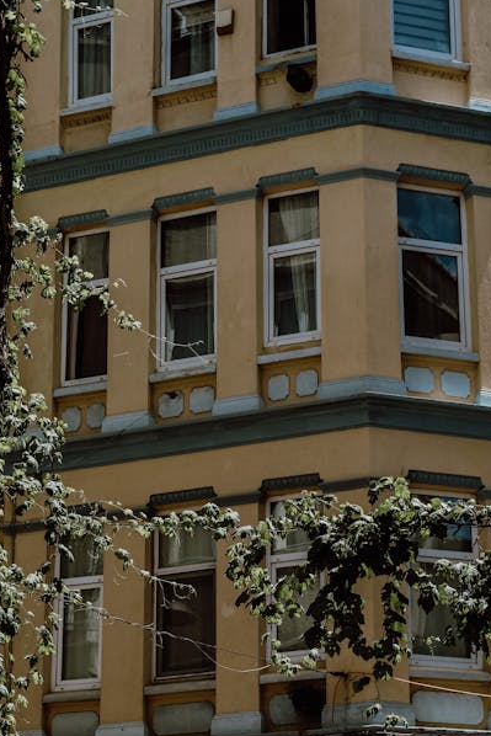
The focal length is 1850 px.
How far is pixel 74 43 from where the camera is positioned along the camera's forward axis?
22284 millimetres

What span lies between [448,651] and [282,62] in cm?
677

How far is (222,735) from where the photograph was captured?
61.5 feet

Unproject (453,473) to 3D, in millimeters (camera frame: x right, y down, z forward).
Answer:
(2146, 1086, 19088)

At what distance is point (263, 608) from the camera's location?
13.7 metres

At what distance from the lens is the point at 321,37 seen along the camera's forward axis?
20442 mm

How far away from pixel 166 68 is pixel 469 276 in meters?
4.45

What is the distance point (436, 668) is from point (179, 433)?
3797 millimetres

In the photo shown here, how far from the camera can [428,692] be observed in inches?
723

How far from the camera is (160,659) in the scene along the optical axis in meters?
19.8

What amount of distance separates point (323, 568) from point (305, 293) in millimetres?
7130

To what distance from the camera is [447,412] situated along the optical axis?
19.2m

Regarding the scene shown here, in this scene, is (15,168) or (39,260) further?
(39,260)

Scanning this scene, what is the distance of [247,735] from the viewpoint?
18.6 metres

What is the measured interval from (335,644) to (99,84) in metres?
10.6

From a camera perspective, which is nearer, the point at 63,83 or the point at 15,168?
the point at 15,168

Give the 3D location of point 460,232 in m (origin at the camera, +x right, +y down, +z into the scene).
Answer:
(2.36, -1.49, 20.27)

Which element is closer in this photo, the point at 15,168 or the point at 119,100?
the point at 15,168

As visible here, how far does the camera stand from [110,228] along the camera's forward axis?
2129 centimetres

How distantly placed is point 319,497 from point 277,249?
6.49 meters

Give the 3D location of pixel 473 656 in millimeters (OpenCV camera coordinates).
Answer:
(2305, 2922, 18722)
